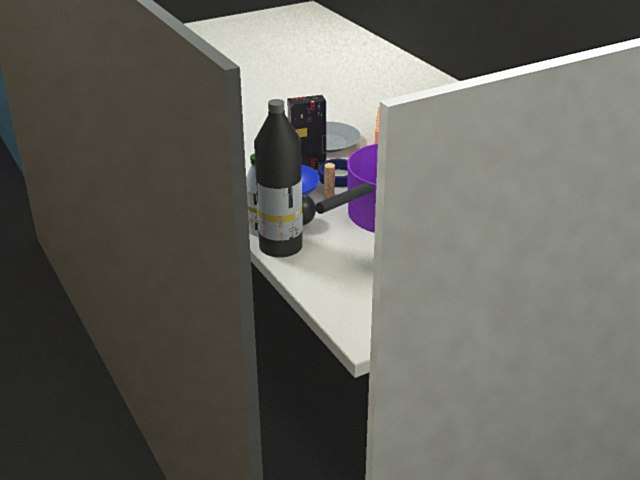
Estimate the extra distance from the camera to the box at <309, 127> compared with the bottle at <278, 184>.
approximately 0.33 m
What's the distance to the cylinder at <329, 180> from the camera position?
approximately 1.87 m
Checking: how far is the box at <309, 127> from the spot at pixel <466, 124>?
approximately 0.80 m
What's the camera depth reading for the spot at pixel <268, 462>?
approximately 2.14 m
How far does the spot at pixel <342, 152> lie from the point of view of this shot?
approximately 2.08 m
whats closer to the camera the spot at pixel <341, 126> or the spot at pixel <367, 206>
the spot at pixel <367, 206>
